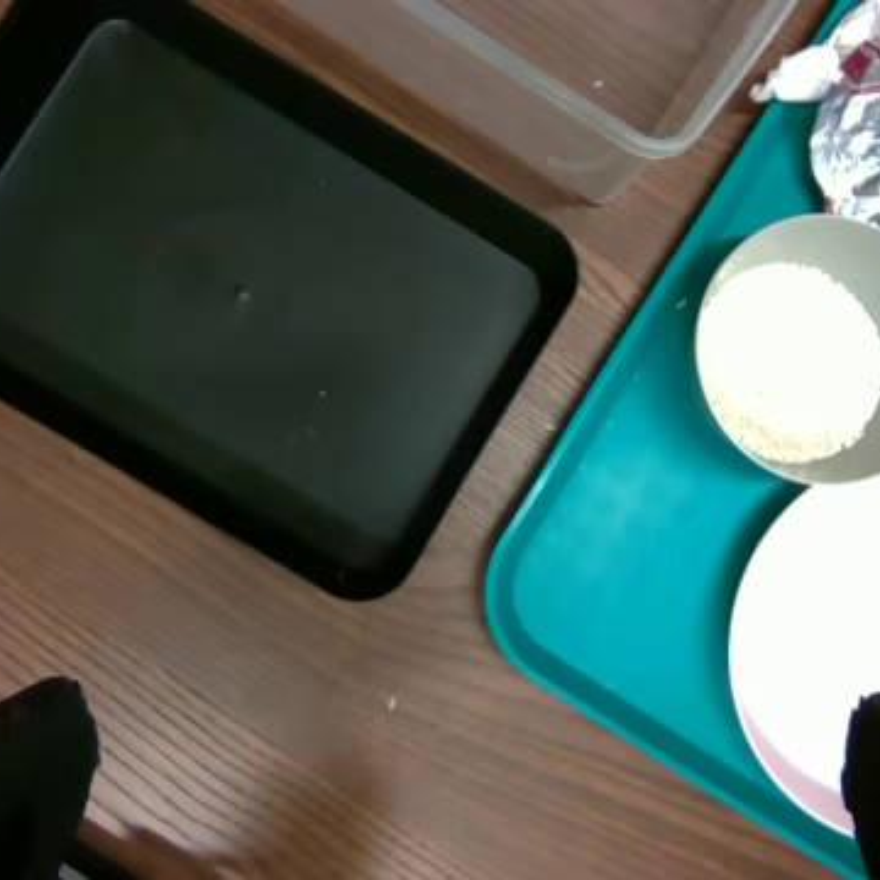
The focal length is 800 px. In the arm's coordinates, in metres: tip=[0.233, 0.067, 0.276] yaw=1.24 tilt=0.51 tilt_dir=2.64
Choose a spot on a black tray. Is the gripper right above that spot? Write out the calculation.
Black tray: at (228, 292)
Where the gripper would land: (410, 538)
Gap right in the picture: about -0.088 m
Gap up in the picture: about 0.115 m
Picture right, in the arm's axes = (cos(yaw), sin(yaw)) = (cos(1.24), sin(1.24)) = (0.325, 0.946)
Picture up, in the arm's axes = (-sin(yaw), cos(yaw)) = (-0.946, 0.325)
Move = gap right * picture right + gap up * picture up = -0.088 * (0.325, 0.946) + 0.115 * (-0.946, 0.325) = (-0.137, -0.046) m
Target = tip + move = (0.233, 0.067) + (-0.137, -0.046) = (0.096, 0.021) m
Distance to move = sqrt((-0.137)^2 + (-0.046)^2) = 0.145 m
Lined up (within 0.02 m)? 0.145 >= 0.02, so no
